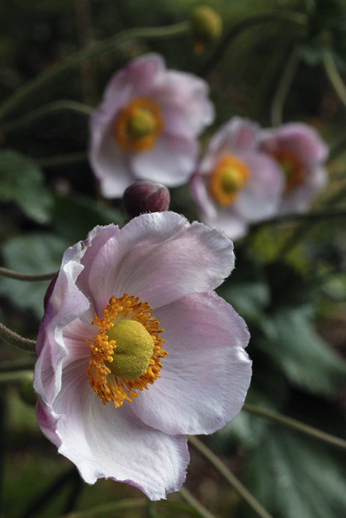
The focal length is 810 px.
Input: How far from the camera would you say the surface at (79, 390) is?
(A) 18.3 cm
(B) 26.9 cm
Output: (A)
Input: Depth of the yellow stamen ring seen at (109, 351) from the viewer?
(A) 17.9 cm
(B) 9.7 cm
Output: (A)
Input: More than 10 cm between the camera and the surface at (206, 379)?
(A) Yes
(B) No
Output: (A)
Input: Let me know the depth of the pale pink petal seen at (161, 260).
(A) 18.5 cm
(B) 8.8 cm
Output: (A)
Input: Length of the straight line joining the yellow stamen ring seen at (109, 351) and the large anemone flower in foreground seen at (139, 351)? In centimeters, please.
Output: 0.7 cm
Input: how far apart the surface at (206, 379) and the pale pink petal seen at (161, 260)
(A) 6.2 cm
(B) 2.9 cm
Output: (B)
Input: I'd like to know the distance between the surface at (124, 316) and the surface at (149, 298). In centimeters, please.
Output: 0.7 cm
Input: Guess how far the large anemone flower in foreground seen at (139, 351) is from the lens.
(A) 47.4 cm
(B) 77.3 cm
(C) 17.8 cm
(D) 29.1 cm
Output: (C)
